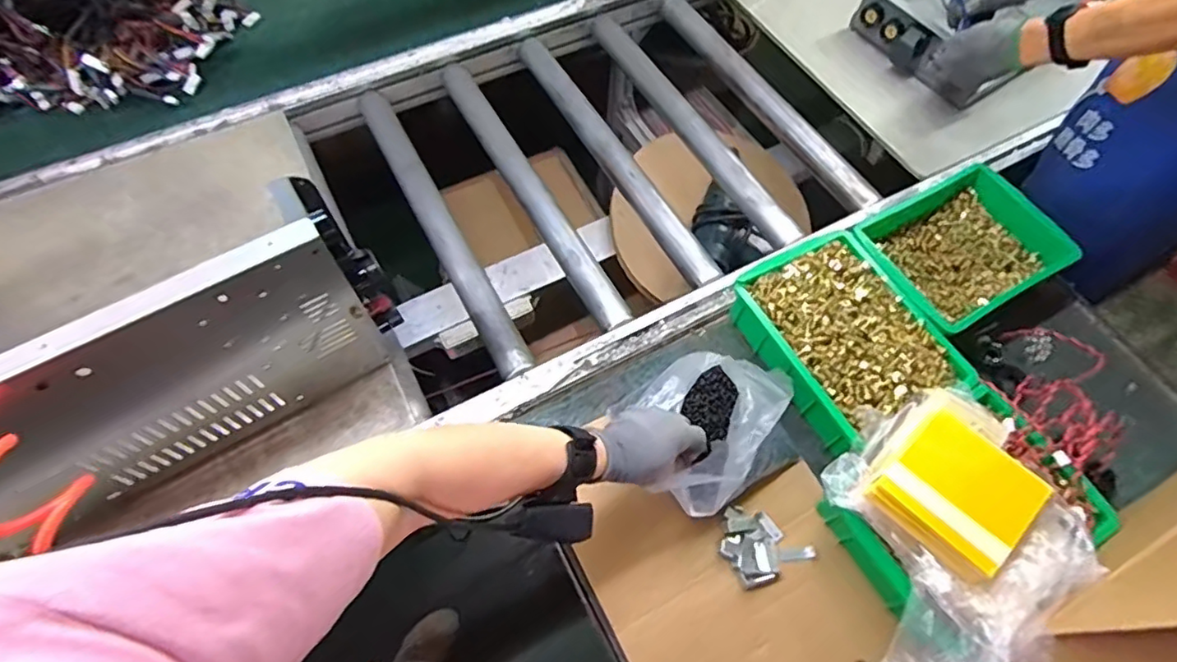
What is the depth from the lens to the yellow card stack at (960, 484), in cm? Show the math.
Edge pixels: (900, 451), (1020, 541)
Actual size across the view ≈ 13.8 cm
Size in pixels = sqrt((1020 - 900)^2 + (541 - 451)^2) = 150 px
Focal length ≈ 590 px
Distance = focal length * actual size / size in pixels = 590 * 13.8 / 150 = 54.3 cm
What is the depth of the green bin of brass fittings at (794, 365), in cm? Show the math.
Edge pixels: (834, 232), (834, 456)
Actual size across the view ≈ 27.0 cm
Size in pixels = 456 - 232 = 224 px
Distance = focal length * actual size / size in pixels = 590 * 27.0 / 224 = 71.1 cm
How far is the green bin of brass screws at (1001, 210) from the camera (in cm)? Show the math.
Edge pixels: (894, 288), (1032, 204)
Actual size across the view ≈ 21.3 cm
Size in pixels = sqrt((1032 - 894)^2 + (288 - 204)^2) = 162 px
Distance = focal length * actual size / size in pixels = 590 * 21.3 / 162 = 77.6 cm
